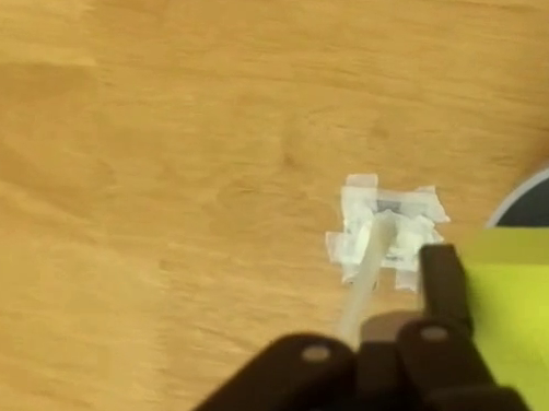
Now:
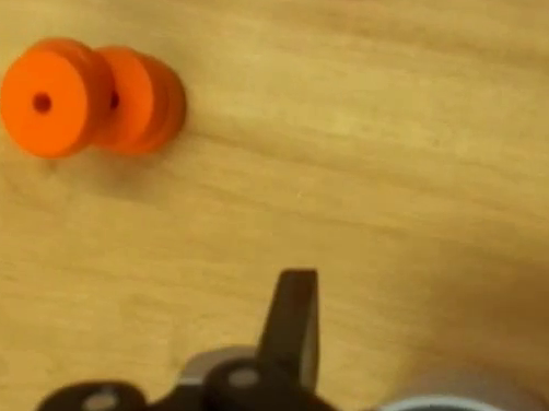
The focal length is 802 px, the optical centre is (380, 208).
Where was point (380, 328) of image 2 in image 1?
[503, 112]
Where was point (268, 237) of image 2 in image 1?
[383, 24]
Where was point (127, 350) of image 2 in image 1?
[238, 150]
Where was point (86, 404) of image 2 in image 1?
on the gripper
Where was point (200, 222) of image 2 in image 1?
[310, 12]
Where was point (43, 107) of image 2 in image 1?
out of view
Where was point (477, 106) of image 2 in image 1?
out of view
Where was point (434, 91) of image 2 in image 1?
out of view
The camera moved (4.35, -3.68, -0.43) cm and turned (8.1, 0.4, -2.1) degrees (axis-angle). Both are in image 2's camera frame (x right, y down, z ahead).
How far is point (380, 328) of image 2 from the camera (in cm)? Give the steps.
Same point in image 1: (503, 112)
Lens distortion: small
Corrected for the turn = (503, 112) rotated by (-8.1, -0.4, 2.1) degrees = (498, 230)
Parallax in x = 498 - 380 = 118 px
Pixels from centre = 498 - 380 = 118 px
Depth = (focal length * move right - pixels from centre * move ahead) / parallax = (802 * 4.35 - 118 * (-0.43)) / 118 = (3488.7 - (-50.74)) / 118 = 3539.44 / 118 = 30.0 cm
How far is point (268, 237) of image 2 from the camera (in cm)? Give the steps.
Same point in image 1: (383, 24)
Lens distortion: small
Corrected for the turn = (383, 24) rotated by (-8.1, -0.4, 2.1) degrees = (382, 140)
Parallax in x = 382 - 268 = 114 px
Pixels from centre = 382 - 380 = 2 px
Depth = (focal length * move right - pixels from centre * move ahead) / parallax = (802 * 4.35 - 2 * (-0.43)) / 114 = (3488.7 - (-0.86)) / 114 = 3489.56 / 114 = 30.6 cm
